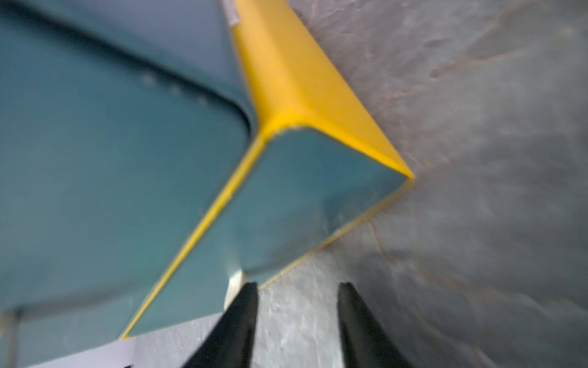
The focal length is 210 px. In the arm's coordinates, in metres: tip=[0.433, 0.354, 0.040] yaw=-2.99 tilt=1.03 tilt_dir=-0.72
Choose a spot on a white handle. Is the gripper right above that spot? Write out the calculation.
White handle: pixel (235, 282)
Going straight down, the gripper lands at: (329, 288)
Gap right in the picture ≈ -0.026 m
Gap up in the picture ≈ 0.003 m
Picture right, in the arm's axes = (cos(yaw), sin(yaw)) = (cos(-2.99), sin(-2.99)) = (-0.989, -0.151)
Picture up, in the arm's axes = (-sin(yaw), cos(yaw)) = (0.151, -0.989)
Move = gap right × picture right + gap up × picture up = -0.026 × (-0.989, -0.151) + 0.003 × (0.151, -0.989) = (0.026, 0.001) m
New position = tip + move = (0.433, 0.354) + (0.026, 0.001) = (0.459, 0.355) m
Distance to move = √(0.026² + 0.001²) = 0.026 m
Lined up (within 0.02 m)? 0.026 ≥ 0.02, so no
